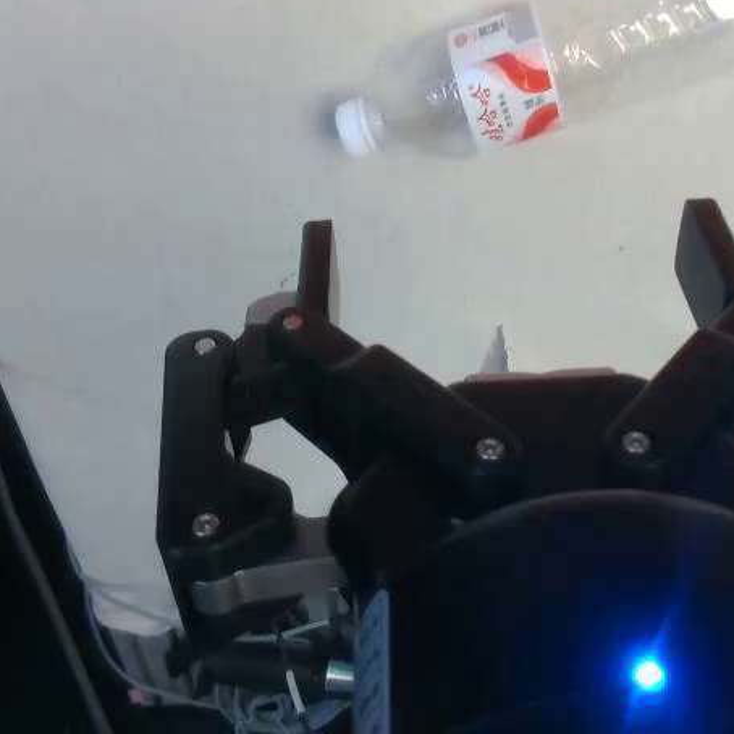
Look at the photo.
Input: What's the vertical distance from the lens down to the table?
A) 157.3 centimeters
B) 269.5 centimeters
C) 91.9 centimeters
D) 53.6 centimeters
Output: D
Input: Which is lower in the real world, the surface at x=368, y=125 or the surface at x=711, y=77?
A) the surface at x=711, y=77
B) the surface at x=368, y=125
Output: A
